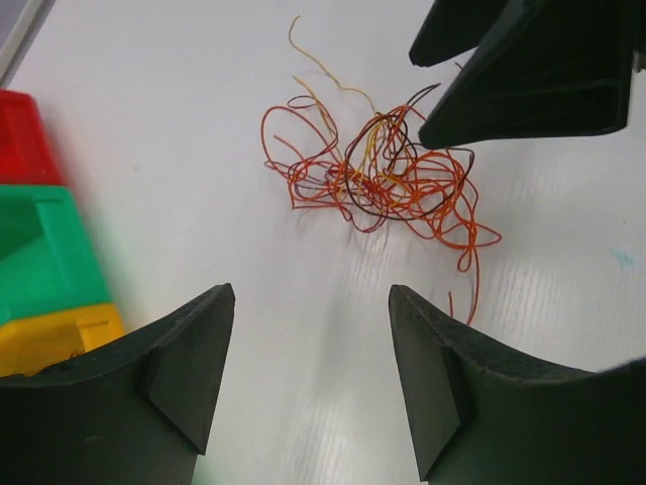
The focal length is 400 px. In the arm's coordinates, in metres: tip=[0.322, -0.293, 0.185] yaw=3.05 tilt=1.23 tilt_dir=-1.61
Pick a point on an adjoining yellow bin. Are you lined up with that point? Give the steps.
Adjoining yellow bin: pixel (36, 343)
Spot straight below the gripper: (355, 340)
Gap right in the image ≈ -0.219 m
Gap up in the image ≈ -0.003 m
Image right, in the arm's axes = (cos(yaw), sin(yaw)) = (cos(3.05), sin(3.05)) = (-0.996, 0.091)
Image up, in the arm's axes = (-sin(yaw), cos(yaw)) = (-0.091, -0.996)
Move = gap right × image right + gap up × image up = -0.219 × (-0.996, 0.091) + (-0.003) × (-0.091, -0.996) = (0.218, -0.017) m
Target = tip + move = (0.322, -0.293) + (0.218, -0.017) = (0.540, -0.310) m
Length of the move = √(0.218² + (-0.017)²) = 0.219 m
Lined up (within 0.02 m)? 0.219 ≥ 0.02, so no
